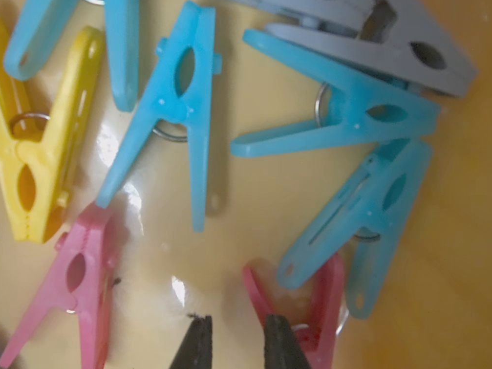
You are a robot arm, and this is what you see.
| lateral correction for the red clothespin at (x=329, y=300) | Right. |
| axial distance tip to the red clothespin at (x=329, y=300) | 10 millimetres. |
